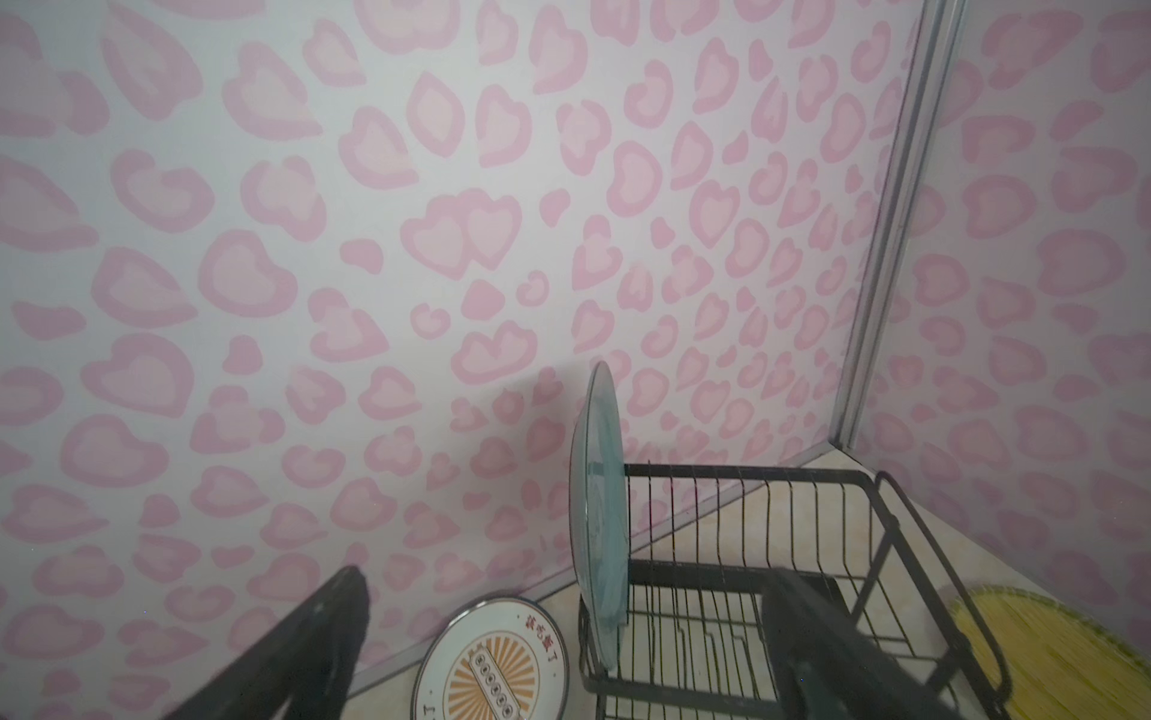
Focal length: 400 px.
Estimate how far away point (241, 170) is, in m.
0.328
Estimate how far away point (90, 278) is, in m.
0.317
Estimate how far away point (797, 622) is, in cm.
7.9
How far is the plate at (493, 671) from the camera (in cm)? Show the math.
Physical span ≈ 19.1 cm
Edges: (425, 658), (567, 658)
Span in the image = 567 − 425 = 142 px
Depth = focal length × physical span / span in the image = 400 × 19.1 / 142 = 53.8 cm
